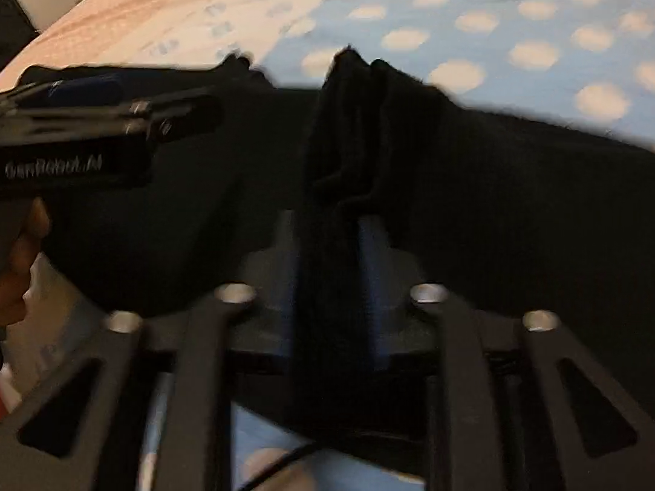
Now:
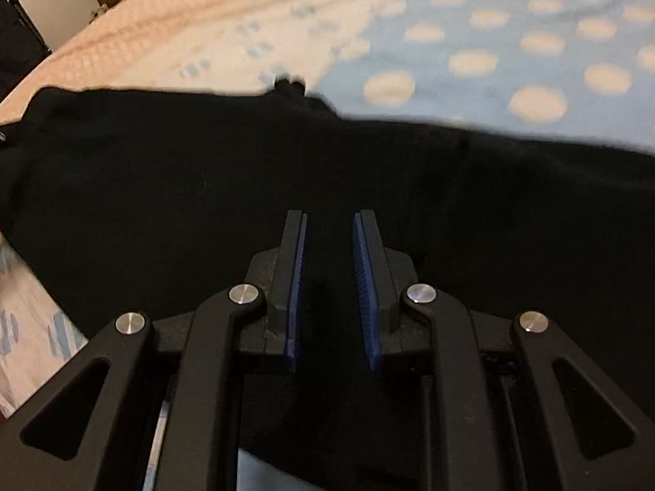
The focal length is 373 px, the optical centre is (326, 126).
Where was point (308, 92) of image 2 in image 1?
[254, 66]
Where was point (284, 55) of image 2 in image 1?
[242, 34]
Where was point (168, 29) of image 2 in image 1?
[144, 11]
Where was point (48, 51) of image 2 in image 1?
[36, 33]
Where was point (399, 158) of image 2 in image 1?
[312, 119]
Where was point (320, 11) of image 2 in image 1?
out of view
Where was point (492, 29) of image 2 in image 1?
[430, 8]
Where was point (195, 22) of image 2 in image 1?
[169, 4]
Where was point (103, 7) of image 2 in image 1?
out of view
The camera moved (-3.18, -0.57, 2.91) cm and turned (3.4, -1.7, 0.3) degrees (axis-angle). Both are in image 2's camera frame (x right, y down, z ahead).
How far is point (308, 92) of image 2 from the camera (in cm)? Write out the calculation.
In image 1: (254, 66)
Lens distortion: small
Corrected for the turn = (254, 66) rotated by (-3.4, 1.7, -0.3) degrees = (266, 89)
Parallax in x = 266 - 308 = -42 px
Pixels from centre = 266 - 326 = -60 px
Depth = (focal length * move right - pixels from centre * move ahead) / parallax = (373 * (-3.18) - (-60) * 2.91) / (-42) = (-1186.14 - (-174.6)) / (-42) = -1011.54 / (-42) = 24.1 cm
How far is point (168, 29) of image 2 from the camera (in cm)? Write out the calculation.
In image 1: (144, 11)
Lens distortion: too large to triangulate
Estimated depth ≈ 40.6 cm
